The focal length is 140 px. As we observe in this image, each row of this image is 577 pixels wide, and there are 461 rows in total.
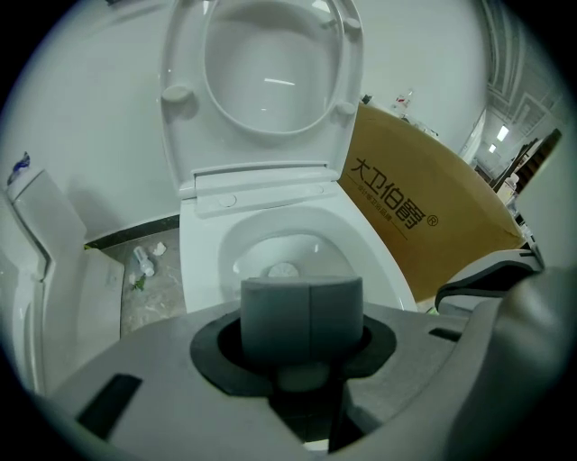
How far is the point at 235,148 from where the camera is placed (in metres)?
0.213

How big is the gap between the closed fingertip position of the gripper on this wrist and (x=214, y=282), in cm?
12.2

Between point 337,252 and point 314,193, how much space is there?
160mm

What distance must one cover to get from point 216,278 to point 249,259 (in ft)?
0.512

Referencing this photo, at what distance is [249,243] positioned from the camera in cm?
29.8

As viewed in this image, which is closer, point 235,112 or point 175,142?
point 175,142

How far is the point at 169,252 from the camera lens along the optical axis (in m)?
0.561

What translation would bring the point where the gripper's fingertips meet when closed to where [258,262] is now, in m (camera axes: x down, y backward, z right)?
(0.032, -0.231, -0.089)

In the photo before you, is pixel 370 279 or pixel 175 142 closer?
pixel 175 142

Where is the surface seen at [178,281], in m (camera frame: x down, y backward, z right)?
(0.239, -0.499, -0.512)

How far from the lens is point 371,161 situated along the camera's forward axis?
0.438m

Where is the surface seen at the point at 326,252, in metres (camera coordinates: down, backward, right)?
(0.063, -0.357, 0.100)

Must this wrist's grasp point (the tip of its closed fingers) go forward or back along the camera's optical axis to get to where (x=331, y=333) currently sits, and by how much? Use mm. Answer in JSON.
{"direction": "back", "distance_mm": 51}

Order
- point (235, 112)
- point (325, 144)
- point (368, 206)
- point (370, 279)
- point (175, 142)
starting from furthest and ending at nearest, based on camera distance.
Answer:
point (368, 206)
point (325, 144)
point (370, 279)
point (235, 112)
point (175, 142)

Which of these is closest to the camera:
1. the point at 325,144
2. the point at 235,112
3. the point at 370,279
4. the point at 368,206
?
the point at 235,112

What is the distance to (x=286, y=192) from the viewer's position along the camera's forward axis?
0.275m

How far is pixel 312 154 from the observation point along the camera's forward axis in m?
0.286

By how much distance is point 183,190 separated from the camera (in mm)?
208

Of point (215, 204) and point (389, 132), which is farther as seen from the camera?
point (389, 132)

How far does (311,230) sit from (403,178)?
35.5 centimetres

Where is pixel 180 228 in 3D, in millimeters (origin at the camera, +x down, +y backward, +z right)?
(-2, -195, -185)

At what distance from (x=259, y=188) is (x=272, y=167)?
2.27 inches

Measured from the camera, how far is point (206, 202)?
8.60 inches

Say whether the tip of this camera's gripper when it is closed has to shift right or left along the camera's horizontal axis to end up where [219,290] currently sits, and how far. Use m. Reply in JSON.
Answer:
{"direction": "left", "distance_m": 0.099}

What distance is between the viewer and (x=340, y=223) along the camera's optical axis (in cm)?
28.9

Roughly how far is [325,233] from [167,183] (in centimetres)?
67.3

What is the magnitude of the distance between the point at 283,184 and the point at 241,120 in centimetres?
15.2
